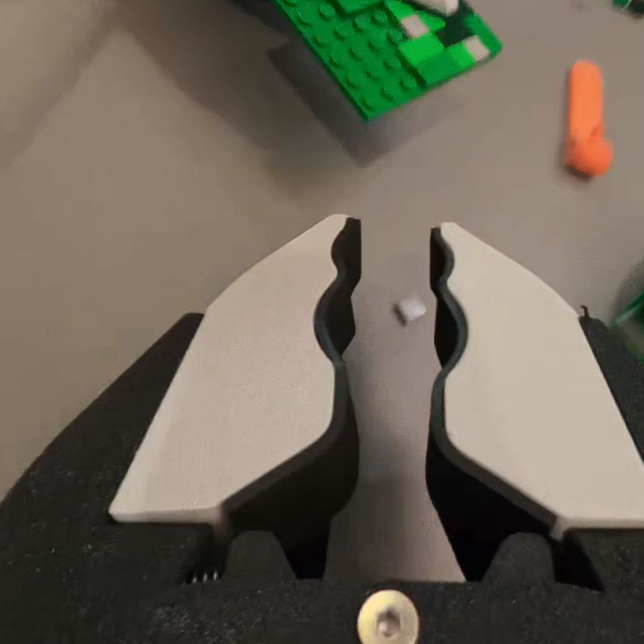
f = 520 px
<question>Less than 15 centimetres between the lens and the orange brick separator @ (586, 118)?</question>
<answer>Nope.</answer>
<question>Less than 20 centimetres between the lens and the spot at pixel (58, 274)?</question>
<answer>Yep.</answer>
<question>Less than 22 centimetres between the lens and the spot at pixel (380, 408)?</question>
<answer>Yep.</answer>
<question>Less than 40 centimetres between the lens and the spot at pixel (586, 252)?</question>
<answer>Yep.</answer>
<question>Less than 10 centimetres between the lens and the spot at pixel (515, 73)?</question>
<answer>Nope.</answer>
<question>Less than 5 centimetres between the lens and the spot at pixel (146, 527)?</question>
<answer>Nope.</answer>
